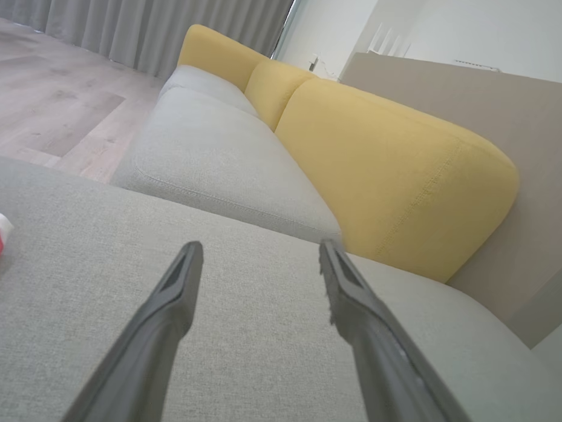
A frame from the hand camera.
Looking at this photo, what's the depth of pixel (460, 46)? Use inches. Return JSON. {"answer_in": 57.3}
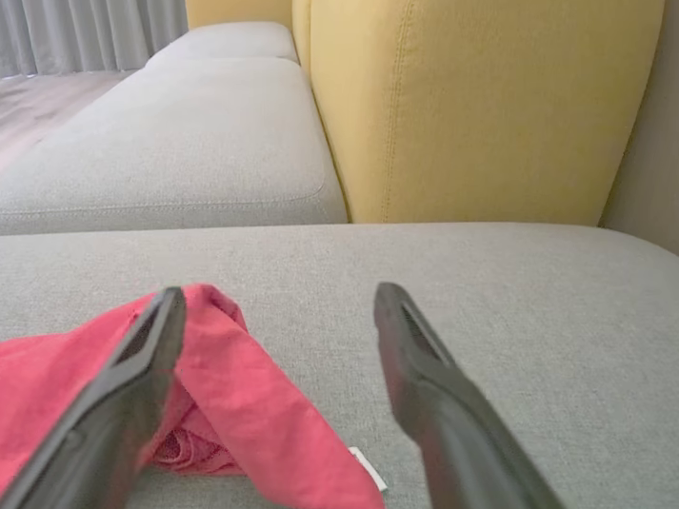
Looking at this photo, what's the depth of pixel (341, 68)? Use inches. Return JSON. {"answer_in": 31.0}
